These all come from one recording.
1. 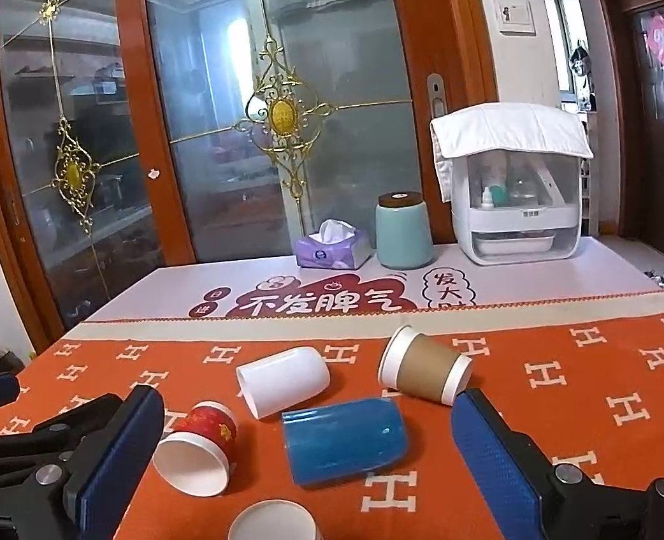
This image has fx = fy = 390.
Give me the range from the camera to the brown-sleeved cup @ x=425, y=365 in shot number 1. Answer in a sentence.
The depth of the brown-sleeved cup @ x=425, y=365 in shot number 1 is 38.4 cm.

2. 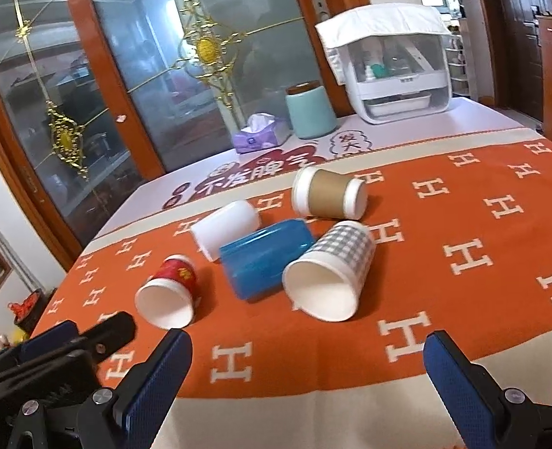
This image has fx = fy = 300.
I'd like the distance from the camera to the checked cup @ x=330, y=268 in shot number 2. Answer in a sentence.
Measured from the camera, the checked cup @ x=330, y=268 in shot number 2 is 24.2 cm away.

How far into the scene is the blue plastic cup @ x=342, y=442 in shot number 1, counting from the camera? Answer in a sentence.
The blue plastic cup @ x=342, y=442 in shot number 1 sits 30.4 cm from the camera.

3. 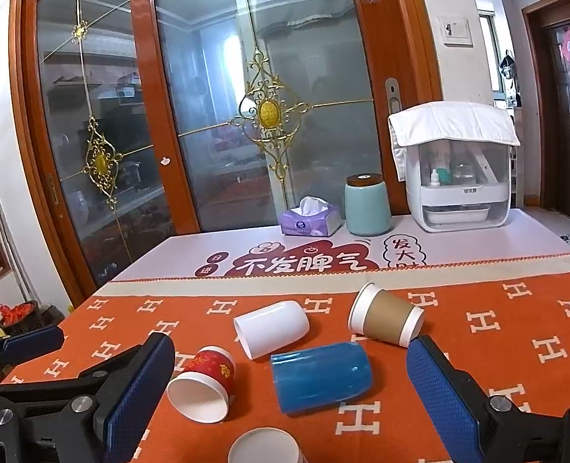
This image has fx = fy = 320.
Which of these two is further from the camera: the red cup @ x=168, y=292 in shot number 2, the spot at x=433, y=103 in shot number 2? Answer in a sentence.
From the camera's viewpoint, the farther of the red cup @ x=168, y=292 in shot number 2 and the spot at x=433, y=103 in shot number 2 is the spot at x=433, y=103 in shot number 2.

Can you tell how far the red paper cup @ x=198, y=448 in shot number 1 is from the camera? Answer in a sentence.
In camera coordinates, the red paper cup @ x=198, y=448 in shot number 1 has a depth of 29.9 cm.

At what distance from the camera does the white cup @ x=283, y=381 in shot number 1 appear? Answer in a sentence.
By my estimate, the white cup @ x=283, y=381 in shot number 1 is 40.5 cm from the camera.

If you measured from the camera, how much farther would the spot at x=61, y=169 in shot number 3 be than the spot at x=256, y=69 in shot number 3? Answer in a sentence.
Along the depth axis, the spot at x=61, y=169 in shot number 3 lies beyond the spot at x=256, y=69 in shot number 3 by 28.0 cm.

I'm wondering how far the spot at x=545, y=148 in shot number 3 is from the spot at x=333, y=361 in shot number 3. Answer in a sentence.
From the spot at x=333, y=361 in shot number 3 to the spot at x=545, y=148 in shot number 3 it is 352.6 cm.

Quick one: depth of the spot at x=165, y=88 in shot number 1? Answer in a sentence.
The distance from the camera to the spot at x=165, y=88 in shot number 1 is 86.8 cm.

